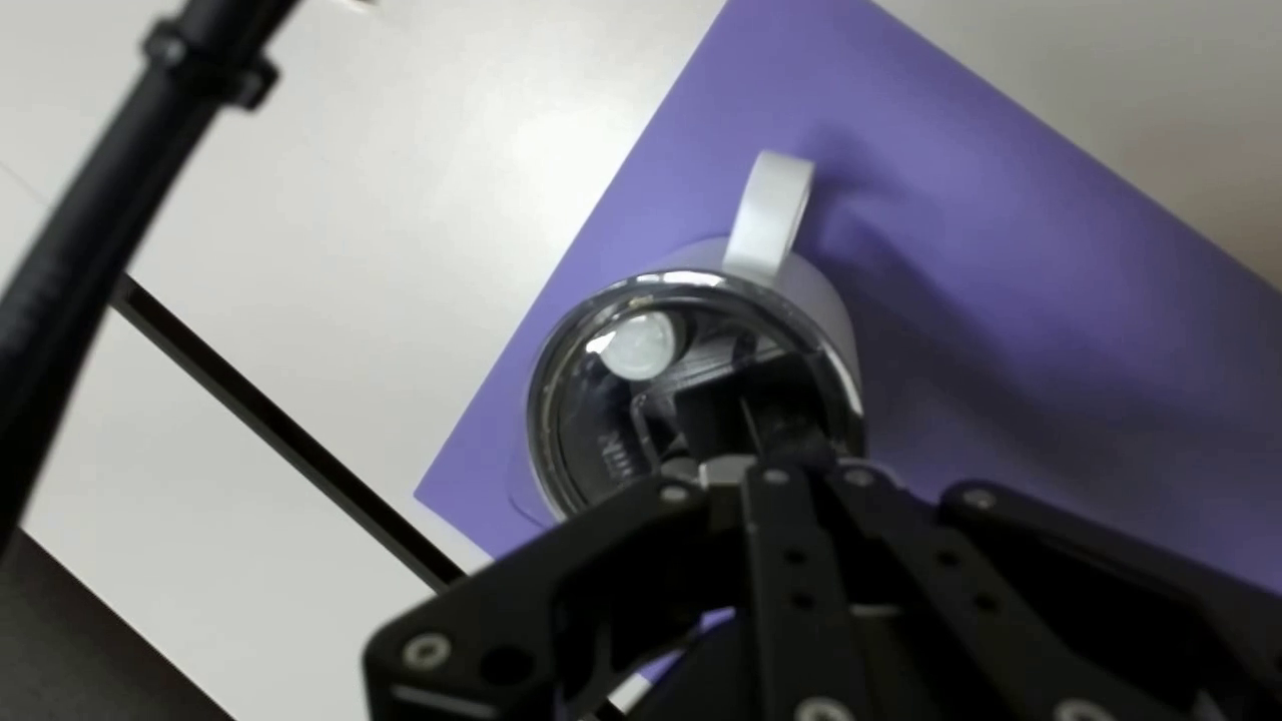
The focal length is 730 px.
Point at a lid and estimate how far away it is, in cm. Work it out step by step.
Pixel: (692, 374)
Opposite edges: (527, 412), (832, 346)
Size in pixels = sqrt((832 - 527)^2 + (412 - 346)^2) = 312 px
True size ≈ 7.8 cm
Depth = focal length * true size / size in pixels = 730 * 7.8 / 312 = 18.2 cm
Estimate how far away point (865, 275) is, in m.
0.255
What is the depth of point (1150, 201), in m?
0.229
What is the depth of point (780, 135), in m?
0.251
